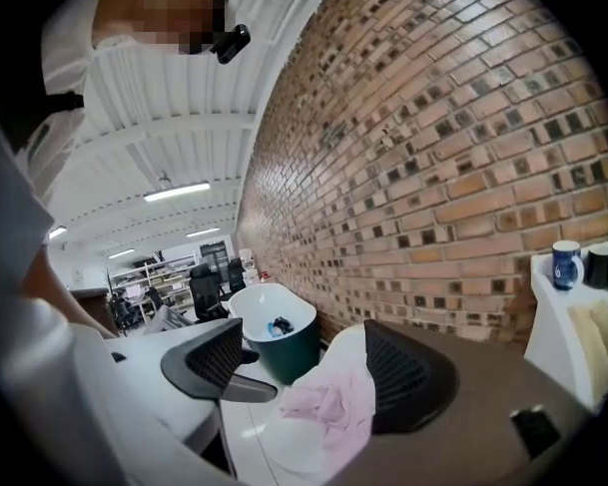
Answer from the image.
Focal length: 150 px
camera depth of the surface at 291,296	156.7 cm
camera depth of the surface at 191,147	173.4 cm
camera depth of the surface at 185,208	342.6 cm
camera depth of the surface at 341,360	52.0 cm
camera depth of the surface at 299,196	105.5 cm
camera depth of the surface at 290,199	118.9 cm
